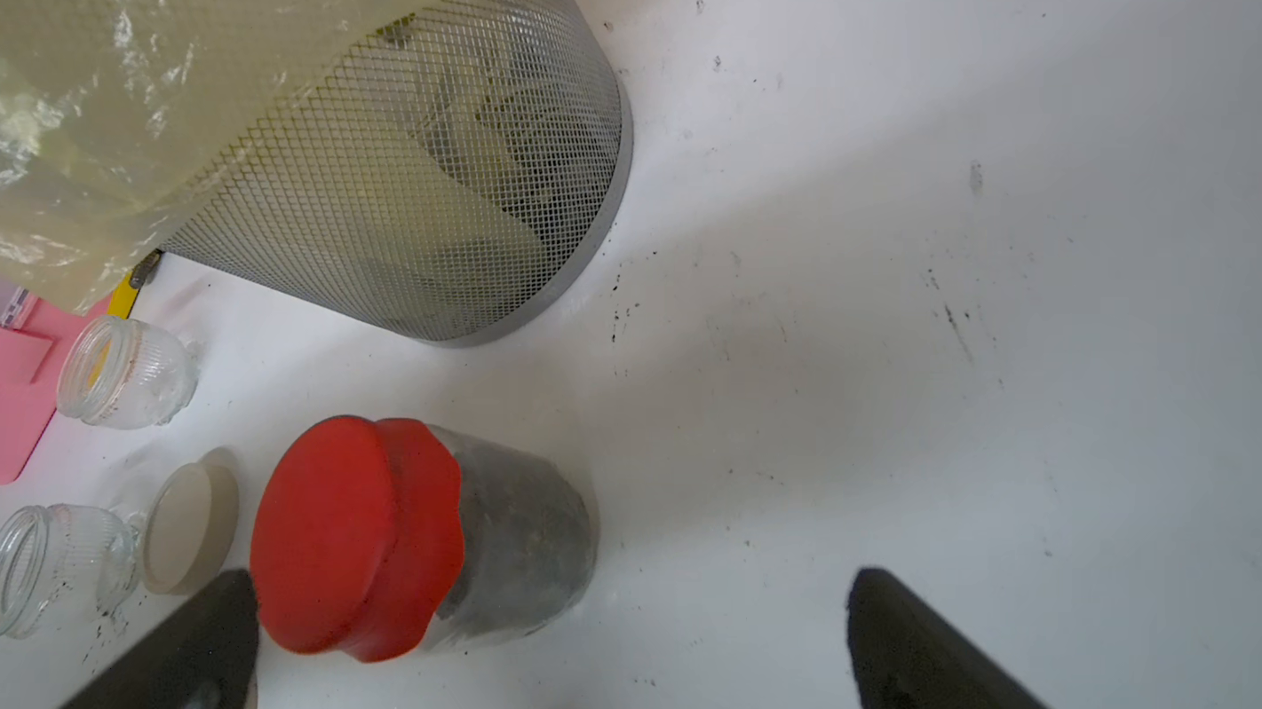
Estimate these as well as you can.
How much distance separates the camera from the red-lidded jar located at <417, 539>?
I'd estimate 18 cm.
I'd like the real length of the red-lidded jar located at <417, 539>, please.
Roughly 13 cm.
